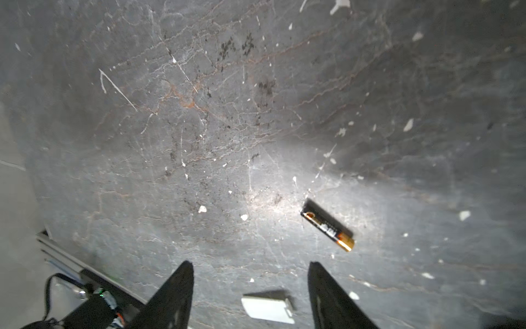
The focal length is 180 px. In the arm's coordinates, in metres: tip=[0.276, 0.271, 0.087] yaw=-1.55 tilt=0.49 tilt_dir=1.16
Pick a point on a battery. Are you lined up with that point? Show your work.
Battery: at (313, 213)
Spot straight below the gripper: (287, 204)
Gap right in the picture ≈ 0.023 m
Gap up in the picture ≈ 0.002 m
Picture right, in the arm's axes = (cos(yaw), sin(yaw)) = (cos(-1.55), sin(-1.55)) = (0.021, -1.000)
Picture up, in the arm's axes = (-sin(yaw), cos(yaw)) = (1.000, 0.021)
Move = gap right · picture right + gap up · picture up = 0.023 · (0.021, -1.000) + 0.002 · (1.000, 0.021) = (0.002, -0.023) m
Goal = tip + move = (0.276, 0.271) + (0.002, -0.023) = (0.278, 0.248) m
Length of the move = √(0.002² + (-0.023)²) = 0.023 m
Lined up (within 0.02 m)? 0.023 ≥ 0.02, so no
